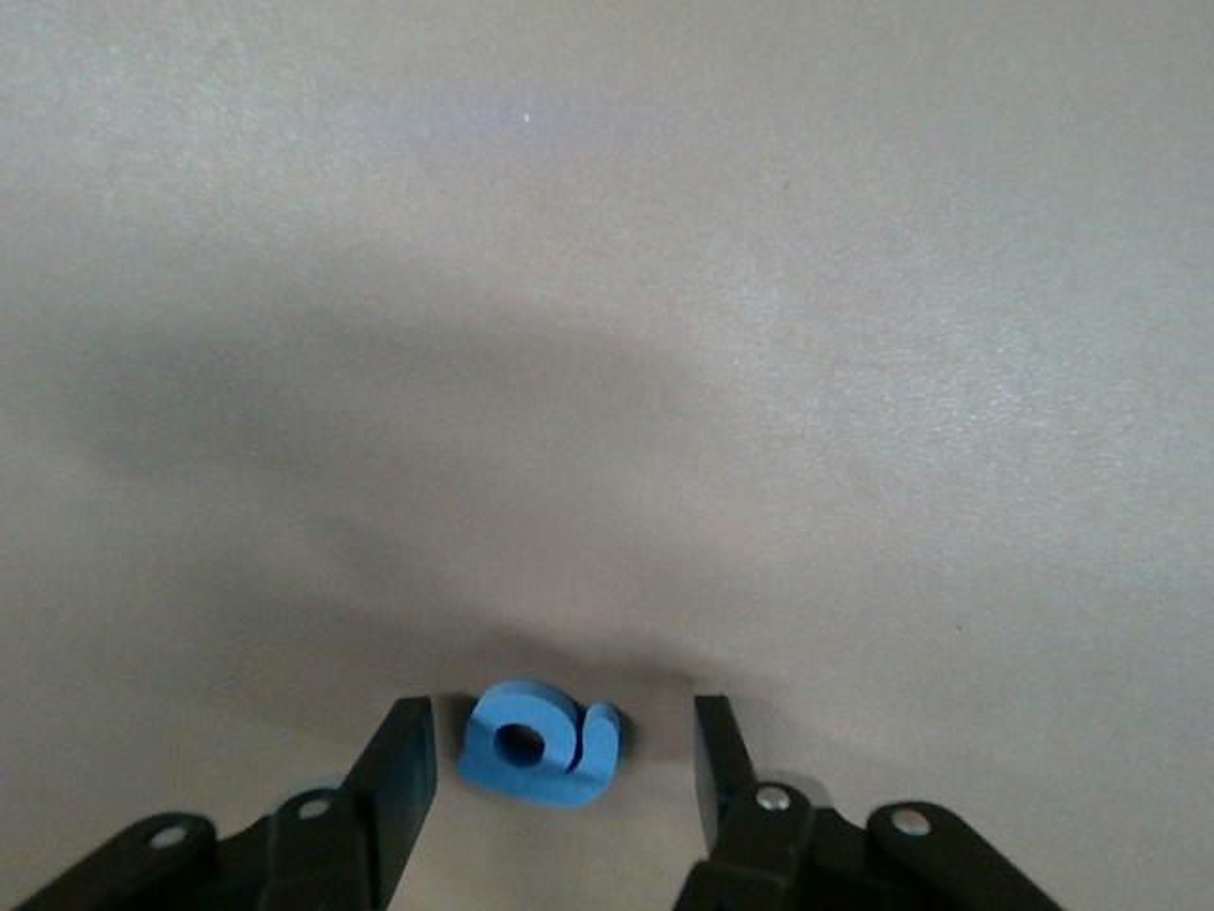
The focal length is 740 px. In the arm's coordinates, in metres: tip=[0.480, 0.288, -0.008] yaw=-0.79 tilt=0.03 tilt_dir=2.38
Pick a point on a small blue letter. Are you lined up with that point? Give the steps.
Small blue letter: at (539, 746)
Where the gripper would land: (563, 725)
Gap right in the image ≈ -0.005 m
Gap up in the image ≈ -0.004 m
Image right, in the arm's axes = (cos(yaw), sin(yaw)) = (cos(-0.79), sin(-0.79)) = (0.704, -0.710)
Image up, in the arm's axes = (-sin(yaw), cos(yaw)) = (0.710, 0.704)
Move = gap right · image right + gap up · image up = -0.005 · (0.704, -0.710) + (-0.004) · (0.710, 0.704) = (-0.006, 0.001) m
New position = tip + move = (0.480, 0.288) + (-0.006, 0.001) = (0.474, 0.289) m
Length of the move = √((-0.006)² + 0.001²) = 0.006 m
Lined up (within 0.02 m)? 0.006 < 0.02, so yes
